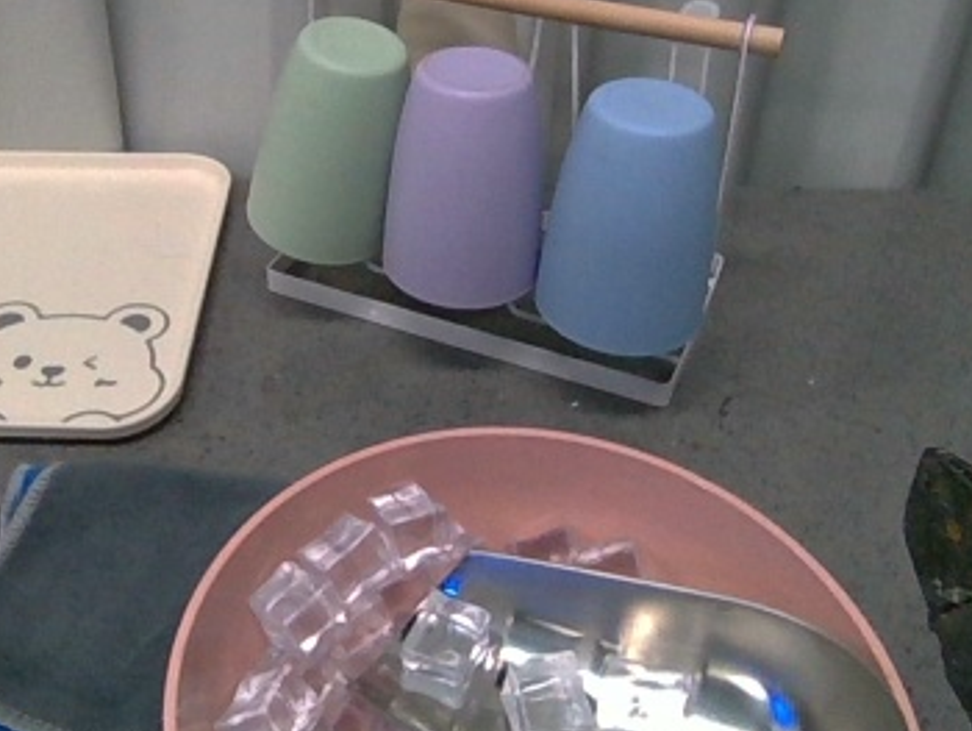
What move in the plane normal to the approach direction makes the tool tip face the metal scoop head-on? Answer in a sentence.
I'd say 0.111 m to the right and 0.187 m down.

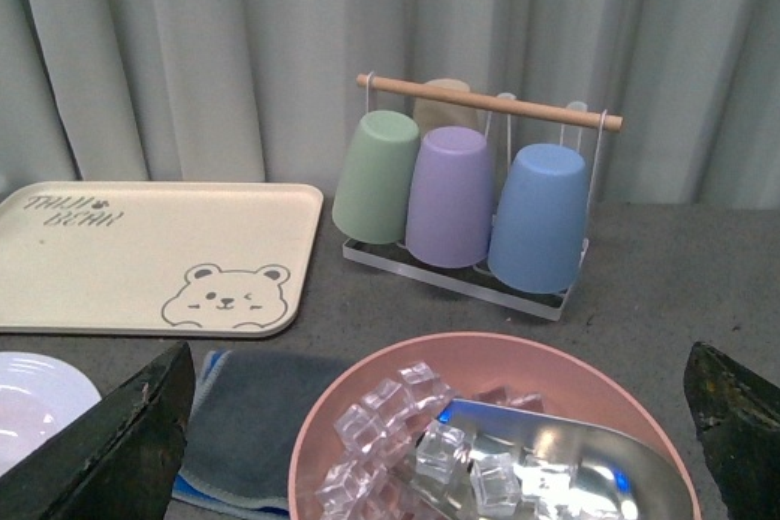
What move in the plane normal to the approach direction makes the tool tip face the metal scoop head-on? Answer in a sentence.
I'd say 0.113 m to the right and 0.188 m down.

